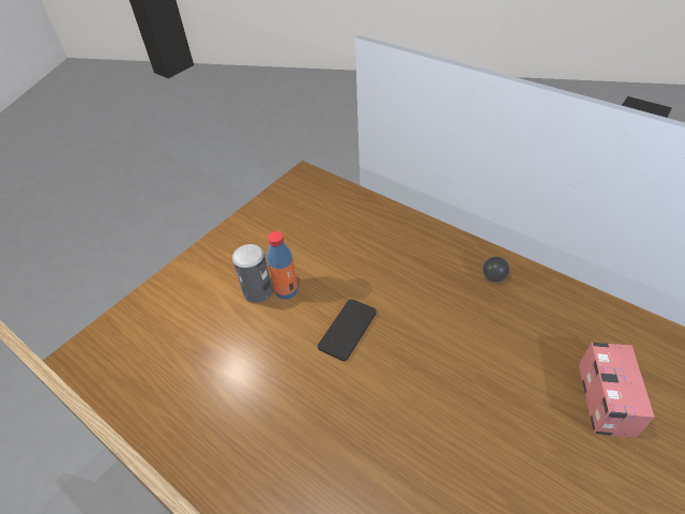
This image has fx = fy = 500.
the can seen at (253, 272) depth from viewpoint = 1.01 m.
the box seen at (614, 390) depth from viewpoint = 0.82 m.
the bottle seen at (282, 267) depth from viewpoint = 1.01 m.
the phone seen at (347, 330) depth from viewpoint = 1.02 m.
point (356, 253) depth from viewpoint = 1.17 m.
